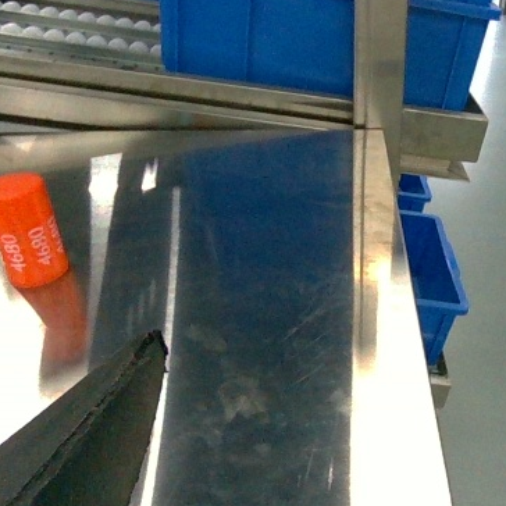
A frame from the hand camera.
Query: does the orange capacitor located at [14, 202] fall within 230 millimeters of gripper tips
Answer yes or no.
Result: no
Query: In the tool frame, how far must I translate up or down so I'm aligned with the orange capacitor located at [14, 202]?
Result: down by 122 millimeters
